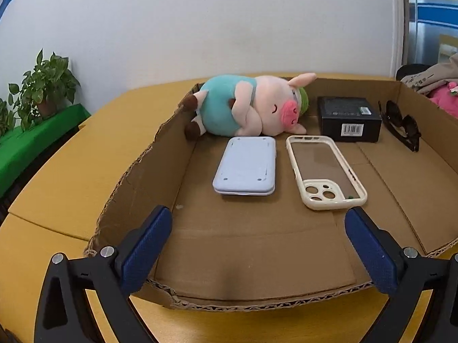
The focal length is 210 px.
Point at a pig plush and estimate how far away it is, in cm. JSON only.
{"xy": [230, 105], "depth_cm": 29.6}
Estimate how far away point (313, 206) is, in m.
0.198
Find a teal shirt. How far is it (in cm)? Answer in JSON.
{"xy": [217, 119], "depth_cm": 30.5}
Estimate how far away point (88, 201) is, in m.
0.213
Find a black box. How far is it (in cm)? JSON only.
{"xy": [346, 119], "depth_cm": 29.6}
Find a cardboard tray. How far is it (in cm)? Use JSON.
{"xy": [234, 253], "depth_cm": 16.2}
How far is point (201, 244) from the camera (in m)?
0.169
